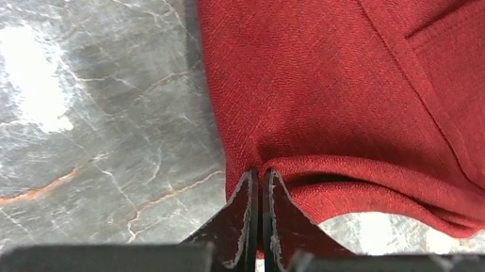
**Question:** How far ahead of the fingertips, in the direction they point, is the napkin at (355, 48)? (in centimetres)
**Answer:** 6.8 centimetres

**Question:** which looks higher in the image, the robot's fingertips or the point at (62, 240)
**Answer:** the robot's fingertips

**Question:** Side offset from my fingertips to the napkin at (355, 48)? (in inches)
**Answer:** right 1.8 inches

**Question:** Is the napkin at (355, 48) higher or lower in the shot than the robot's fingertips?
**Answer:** higher

